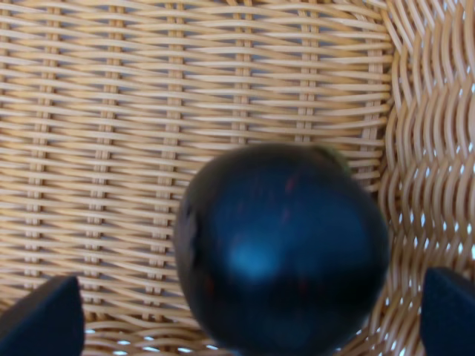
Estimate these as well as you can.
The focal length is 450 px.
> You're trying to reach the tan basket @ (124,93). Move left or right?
Left
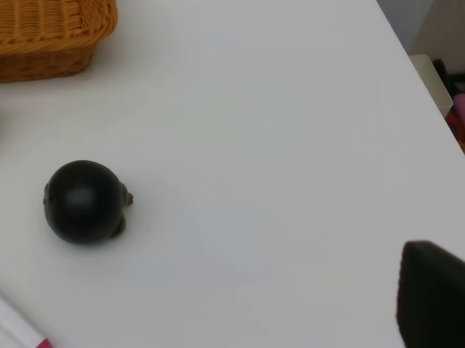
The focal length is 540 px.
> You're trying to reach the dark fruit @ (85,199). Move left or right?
Left
